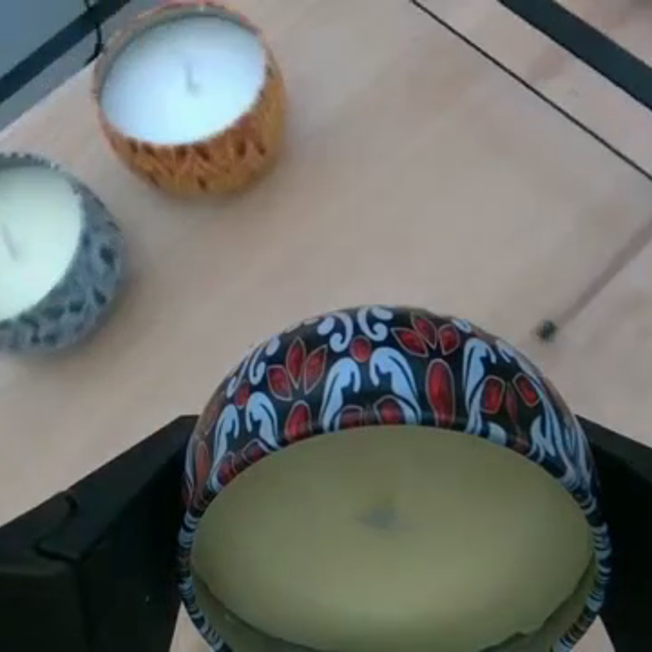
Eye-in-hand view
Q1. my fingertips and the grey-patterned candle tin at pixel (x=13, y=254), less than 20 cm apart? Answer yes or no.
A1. Yes.

